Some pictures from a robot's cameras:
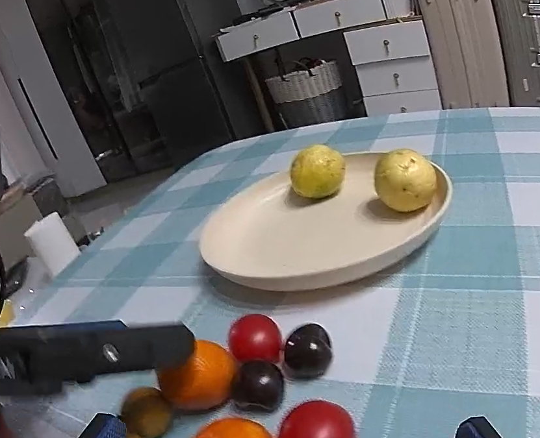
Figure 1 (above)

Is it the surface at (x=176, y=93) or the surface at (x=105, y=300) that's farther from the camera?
the surface at (x=176, y=93)

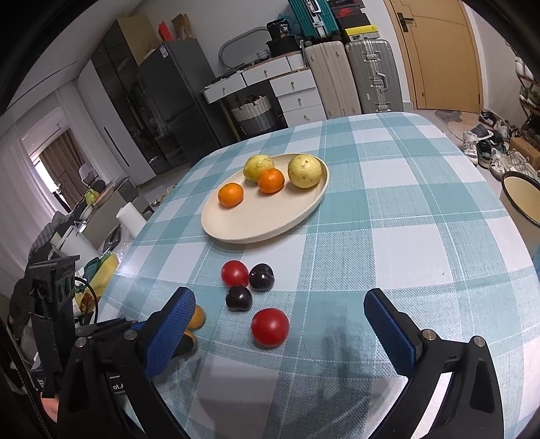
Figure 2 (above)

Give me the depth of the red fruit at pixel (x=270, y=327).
5.8 inches

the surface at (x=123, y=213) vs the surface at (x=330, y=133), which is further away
the surface at (x=123, y=213)

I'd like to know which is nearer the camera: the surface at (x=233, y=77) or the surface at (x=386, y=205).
the surface at (x=386, y=205)

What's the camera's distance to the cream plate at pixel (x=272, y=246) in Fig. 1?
12.5 inches

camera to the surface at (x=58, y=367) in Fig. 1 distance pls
4.6 inches

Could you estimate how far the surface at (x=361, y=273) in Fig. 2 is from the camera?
7.0 inches

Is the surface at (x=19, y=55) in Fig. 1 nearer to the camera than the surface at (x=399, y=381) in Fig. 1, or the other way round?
the surface at (x=399, y=381) in Fig. 1

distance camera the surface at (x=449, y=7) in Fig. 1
51.9 inches

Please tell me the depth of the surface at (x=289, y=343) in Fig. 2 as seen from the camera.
6.2 inches

